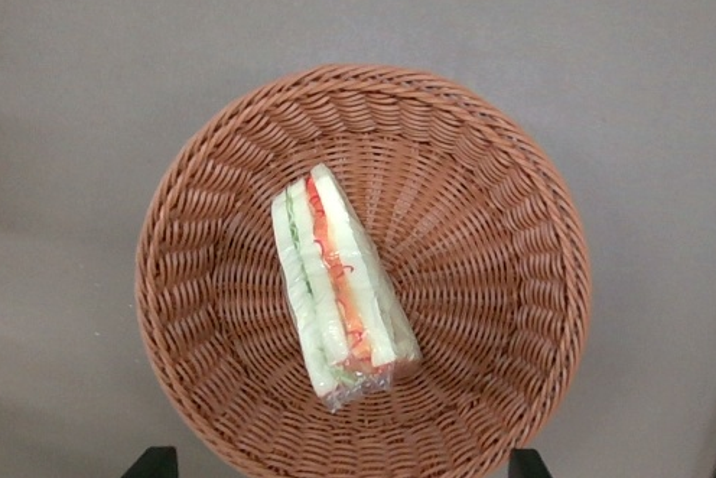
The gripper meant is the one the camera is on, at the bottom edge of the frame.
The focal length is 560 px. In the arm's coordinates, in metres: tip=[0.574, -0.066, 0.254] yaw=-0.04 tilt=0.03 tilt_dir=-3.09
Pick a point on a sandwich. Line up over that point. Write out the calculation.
Sandwich: pixel (341, 293)
Where the gripper would land: (372, 335)
Gap right in the image ≈ -0.019 m
Gap up in the image ≈ 0.018 m
Image right, in the arm's axes = (cos(yaw), sin(yaw)) = (cos(-0.04), sin(-0.04)) = (0.999, -0.040)
Image up, in the arm's axes = (-sin(yaw), cos(yaw)) = (0.040, 0.999)
Move = gap right * image right + gap up * image up = -0.019 * (0.999, -0.040) + 0.018 * (0.040, 0.999) = (-0.018, 0.019) m
Goal = tip + move = (0.574, -0.066) + (-0.018, 0.019) = (0.556, -0.047) m
Length of the move = sqrt((-0.018)^2 + 0.019^2) = 0.026 m
Lined up to begin with (within 0.02 m)? 0.026 >= 0.02, so no
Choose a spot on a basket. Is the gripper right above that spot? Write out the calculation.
Basket: pixel (530, 355)
Where the gripper would land: (372, 335)
Gap right in the image ≈ 0.102 m
Gap up in the image ≈ -0.040 m
Image right, in the arm's axes = (cos(yaw), sin(yaw)) = (cos(-0.04), sin(-0.04)) = (0.999, -0.040)
Image up, in the arm's axes = (-sin(yaw), cos(yaw)) = (0.040, 0.999)
Move = gap right * image right + gap up * image up = 0.102 * (0.999, -0.040) + (-0.040) * (0.040, 0.999) = (0.100, -0.044) m
Goal = tip + move = (0.574, -0.066) + (0.100, -0.044) = (0.674, -0.110) m
Length of the move = sqrt(0.100^2 + (-0.044)^2) = 0.109 m
Lined up (within 0.02 m)? 0.109 >= 0.02, so no
